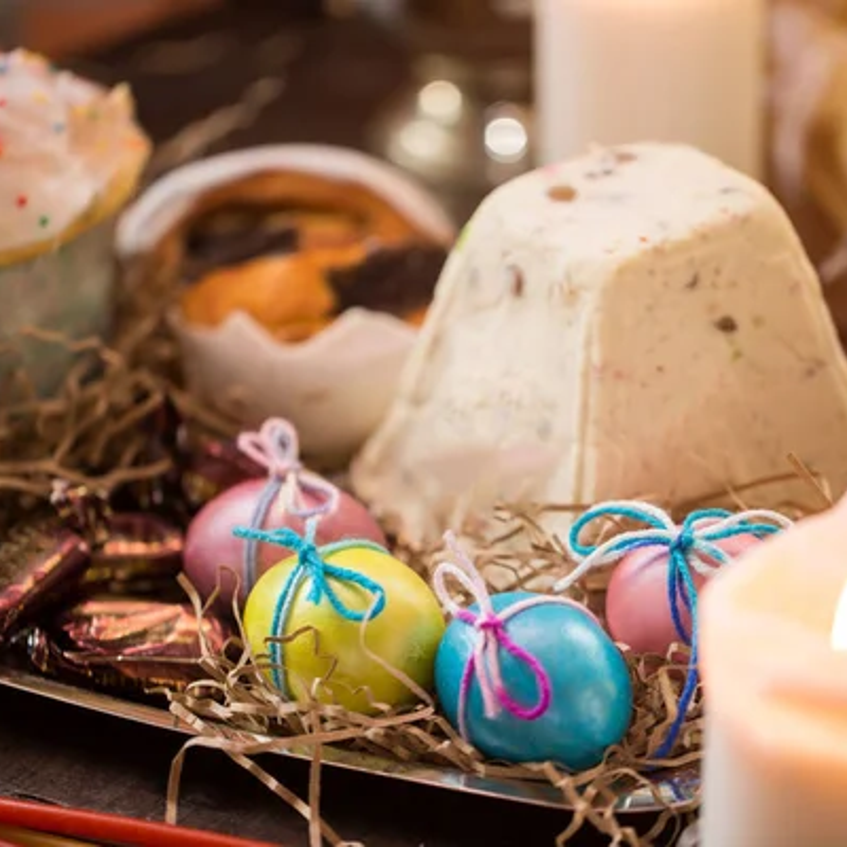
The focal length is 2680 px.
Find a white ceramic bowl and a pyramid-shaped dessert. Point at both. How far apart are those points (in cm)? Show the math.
White ceramic bowl: at (261, 361), depth ~ 84.5 cm
Pyramid-shaped dessert: at (619, 352), depth ~ 75.5 cm
Gap in the image plane ~ 10.6 cm
Depth gap = 84.5 - 75.5 = 9.0 cm
Total distance = sqrt(gap in the image plane**2 + depth gap**2) = sqrt(10.6**2 + 9.0**2) = 13.9 cm
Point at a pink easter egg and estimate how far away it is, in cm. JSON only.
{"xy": [231, 549], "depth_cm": 74.5}
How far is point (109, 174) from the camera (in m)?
0.831
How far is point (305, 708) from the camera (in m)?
0.680
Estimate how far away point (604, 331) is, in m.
0.751
